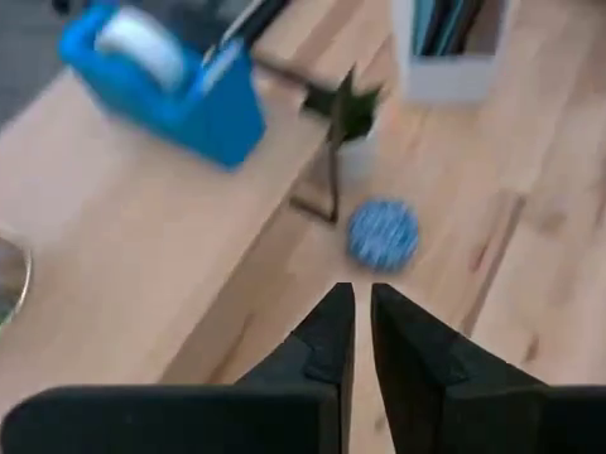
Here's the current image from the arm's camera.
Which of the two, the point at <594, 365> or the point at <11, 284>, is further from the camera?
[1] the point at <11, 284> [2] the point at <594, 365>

[2]

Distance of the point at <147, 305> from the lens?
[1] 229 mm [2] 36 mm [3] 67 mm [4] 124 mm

[1]

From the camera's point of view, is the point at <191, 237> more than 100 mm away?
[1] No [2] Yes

[2]

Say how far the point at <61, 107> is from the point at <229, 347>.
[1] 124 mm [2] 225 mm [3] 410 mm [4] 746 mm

[2]

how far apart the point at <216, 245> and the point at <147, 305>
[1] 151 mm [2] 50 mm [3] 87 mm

[2]

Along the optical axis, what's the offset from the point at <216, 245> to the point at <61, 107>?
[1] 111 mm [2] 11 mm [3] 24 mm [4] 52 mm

[4]

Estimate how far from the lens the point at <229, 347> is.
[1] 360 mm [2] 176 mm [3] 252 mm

[1]

